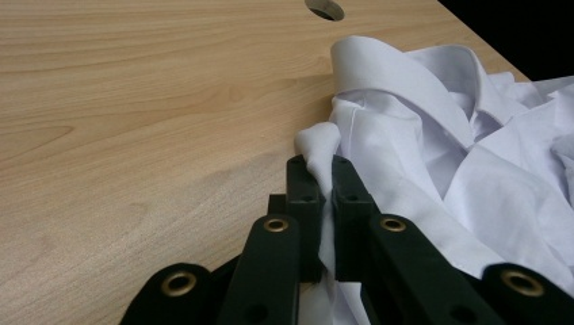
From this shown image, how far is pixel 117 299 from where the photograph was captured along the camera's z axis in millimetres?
132

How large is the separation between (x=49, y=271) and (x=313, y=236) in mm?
126

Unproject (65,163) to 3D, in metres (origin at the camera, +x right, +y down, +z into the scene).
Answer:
(-0.119, 0.000, 0.156)

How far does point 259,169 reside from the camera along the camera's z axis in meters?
0.193

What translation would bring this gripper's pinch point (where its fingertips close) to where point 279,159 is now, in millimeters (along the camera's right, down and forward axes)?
(-15, -10, 90)

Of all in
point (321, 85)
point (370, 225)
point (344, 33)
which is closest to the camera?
point (370, 225)

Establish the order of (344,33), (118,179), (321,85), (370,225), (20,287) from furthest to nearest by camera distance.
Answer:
(344,33)
(321,85)
(118,179)
(20,287)
(370,225)

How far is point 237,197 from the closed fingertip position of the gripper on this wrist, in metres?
0.077

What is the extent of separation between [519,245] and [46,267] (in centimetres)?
27.2

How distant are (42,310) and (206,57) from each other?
0.617 feet

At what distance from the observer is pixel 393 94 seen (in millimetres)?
194

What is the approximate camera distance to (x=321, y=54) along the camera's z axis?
28.6 cm

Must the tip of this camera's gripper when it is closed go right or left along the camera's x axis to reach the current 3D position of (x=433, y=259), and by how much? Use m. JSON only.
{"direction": "right", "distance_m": 0.020}

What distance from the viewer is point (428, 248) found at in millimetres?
63

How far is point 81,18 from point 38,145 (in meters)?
0.115

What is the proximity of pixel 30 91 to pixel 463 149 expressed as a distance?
295mm

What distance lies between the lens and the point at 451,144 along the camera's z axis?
226mm

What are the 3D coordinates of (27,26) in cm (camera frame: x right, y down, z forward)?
(-17.4, -9.2, 19.6)

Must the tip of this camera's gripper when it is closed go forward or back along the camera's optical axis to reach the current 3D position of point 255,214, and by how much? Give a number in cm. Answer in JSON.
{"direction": "forward", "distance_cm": 6.2}

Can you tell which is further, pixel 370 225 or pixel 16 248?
pixel 16 248

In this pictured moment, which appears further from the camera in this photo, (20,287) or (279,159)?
(279,159)

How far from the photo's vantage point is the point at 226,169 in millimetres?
186

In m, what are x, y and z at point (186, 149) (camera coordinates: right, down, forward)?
(-0.063, -0.008, 0.184)

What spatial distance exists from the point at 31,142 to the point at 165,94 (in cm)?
7.9

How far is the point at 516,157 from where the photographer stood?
260 mm

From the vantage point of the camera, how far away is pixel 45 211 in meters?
0.141

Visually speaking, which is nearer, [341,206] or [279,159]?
[341,206]
